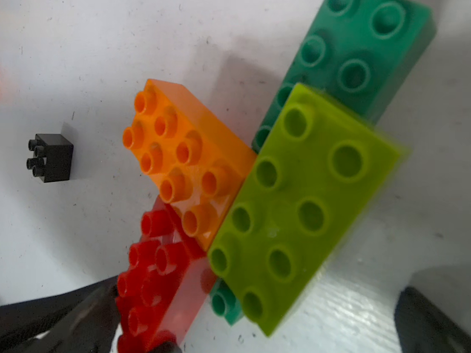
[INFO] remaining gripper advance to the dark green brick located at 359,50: 25 millimeters
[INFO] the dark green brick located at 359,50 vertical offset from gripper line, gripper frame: Up: 72 millimeters
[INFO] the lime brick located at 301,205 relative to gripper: Right: 12 millimeters / up: 39 millimeters / back: 1 millimeter
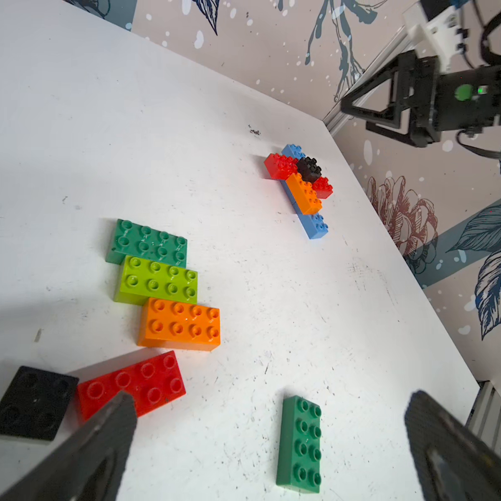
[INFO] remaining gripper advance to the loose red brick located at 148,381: 73 millimeters
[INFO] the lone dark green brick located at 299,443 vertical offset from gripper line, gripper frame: Down: 164 millimeters
